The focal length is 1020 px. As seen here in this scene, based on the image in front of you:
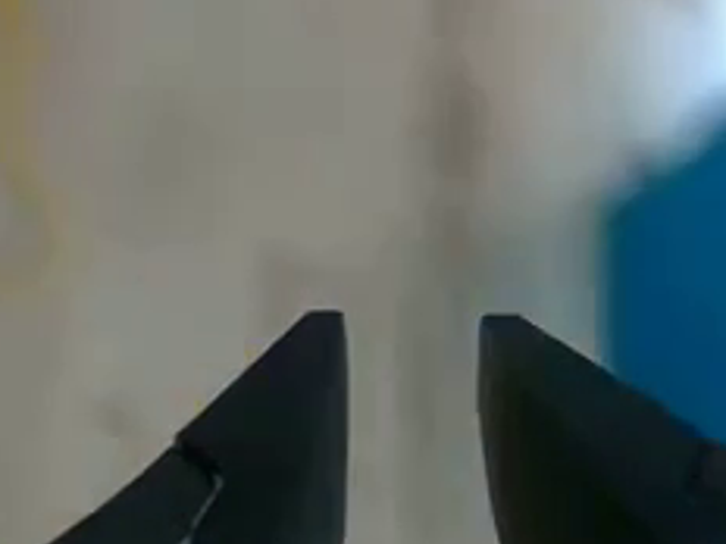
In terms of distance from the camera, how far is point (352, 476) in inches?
10.39

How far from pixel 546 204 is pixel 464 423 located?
0.074 m

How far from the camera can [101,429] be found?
0.782ft

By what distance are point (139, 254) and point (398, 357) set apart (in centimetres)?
7.5

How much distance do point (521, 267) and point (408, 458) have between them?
0.223 feet

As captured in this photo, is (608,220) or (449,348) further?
(608,220)

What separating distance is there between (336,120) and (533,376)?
20.1 cm

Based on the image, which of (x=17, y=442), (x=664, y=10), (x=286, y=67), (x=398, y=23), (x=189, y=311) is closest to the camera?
(x=17, y=442)

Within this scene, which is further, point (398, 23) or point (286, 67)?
point (398, 23)

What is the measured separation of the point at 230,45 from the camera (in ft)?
0.901

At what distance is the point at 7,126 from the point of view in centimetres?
24.3

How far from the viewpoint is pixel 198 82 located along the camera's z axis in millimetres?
268

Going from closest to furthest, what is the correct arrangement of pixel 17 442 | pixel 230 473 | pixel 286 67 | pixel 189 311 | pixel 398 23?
pixel 230 473 → pixel 17 442 → pixel 189 311 → pixel 286 67 → pixel 398 23

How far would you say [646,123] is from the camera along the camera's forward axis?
1.110 feet

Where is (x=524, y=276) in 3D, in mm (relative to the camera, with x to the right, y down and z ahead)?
(47, 1, 302)

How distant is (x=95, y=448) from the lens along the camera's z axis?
237 millimetres

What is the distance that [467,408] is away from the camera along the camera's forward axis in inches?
11.16

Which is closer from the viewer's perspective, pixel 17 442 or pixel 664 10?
pixel 17 442

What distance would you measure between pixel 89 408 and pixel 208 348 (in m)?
0.032

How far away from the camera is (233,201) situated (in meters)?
0.265

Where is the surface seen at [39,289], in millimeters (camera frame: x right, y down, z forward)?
(-76, 4, 238)

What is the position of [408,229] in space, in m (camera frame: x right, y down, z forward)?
(0.013, -0.012, 0.287)

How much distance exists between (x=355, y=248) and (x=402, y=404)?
1.72 inches
